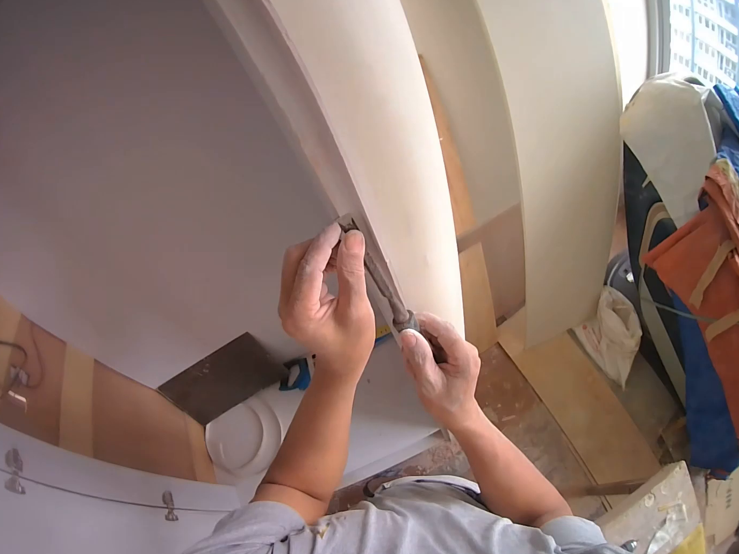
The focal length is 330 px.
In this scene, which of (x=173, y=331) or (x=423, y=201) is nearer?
(x=423, y=201)

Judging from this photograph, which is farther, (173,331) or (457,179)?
(173,331)

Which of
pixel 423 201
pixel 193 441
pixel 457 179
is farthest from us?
pixel 193 441

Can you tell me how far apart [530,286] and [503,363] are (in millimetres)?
532

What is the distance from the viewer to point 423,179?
291mm

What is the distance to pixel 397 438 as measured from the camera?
1.251 metres

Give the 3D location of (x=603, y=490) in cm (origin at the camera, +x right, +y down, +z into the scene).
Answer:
(114.2, 95.5, 101.0)

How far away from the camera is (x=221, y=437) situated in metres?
1.262

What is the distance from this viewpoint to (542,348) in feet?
5.083

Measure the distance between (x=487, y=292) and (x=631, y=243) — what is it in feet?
2.337

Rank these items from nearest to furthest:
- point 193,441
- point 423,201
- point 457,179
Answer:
point 423,201 < point 457,179 < point 193,441

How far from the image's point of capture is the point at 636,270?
110.6 centimetres

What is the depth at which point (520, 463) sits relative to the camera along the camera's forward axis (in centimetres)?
36.1

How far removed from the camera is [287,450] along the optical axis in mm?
367

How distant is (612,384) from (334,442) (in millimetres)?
1616

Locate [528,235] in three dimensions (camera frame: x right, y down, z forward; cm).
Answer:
(56.7, -15.2, 107.5)

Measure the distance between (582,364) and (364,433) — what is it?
1143 millimetres

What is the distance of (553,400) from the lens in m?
1.374

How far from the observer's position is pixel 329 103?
0.190 meters

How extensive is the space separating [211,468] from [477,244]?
1495 mm

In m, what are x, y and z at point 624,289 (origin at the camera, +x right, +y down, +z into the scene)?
(1.461, 0.046, 1.470)

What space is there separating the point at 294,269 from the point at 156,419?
1.262m
